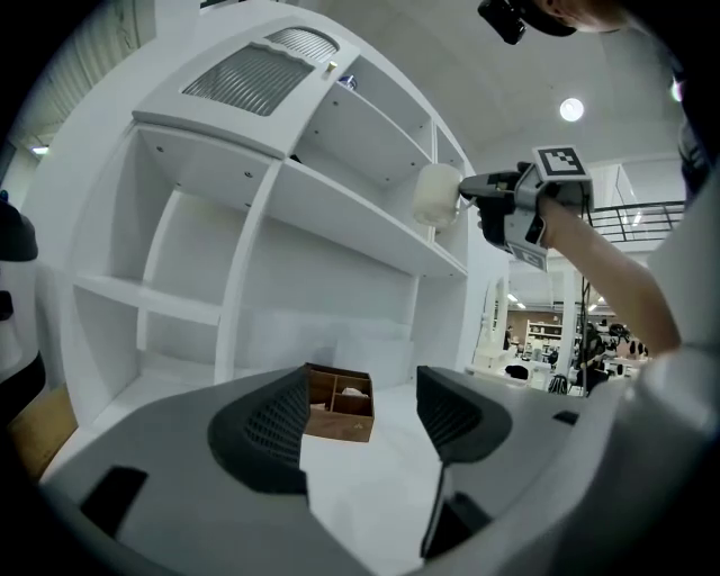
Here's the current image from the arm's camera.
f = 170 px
Input: Say the depth of the cup at (435, 192). Answer in meters. Leave out the unit.
Output: 0.245
Input: Say the depth of the spot at pixel (268, 263). Answer in meters. Leave out the unit.
Output: 0.456
Input: Say the depth of the spot at pixel (277, 341). Answer in meters. Leave out the unit.
Output: 0.470
Input: Say the depth of the spot at pixel (318, 320). Answer in meters. Leave out the unit.
Output: 0.547
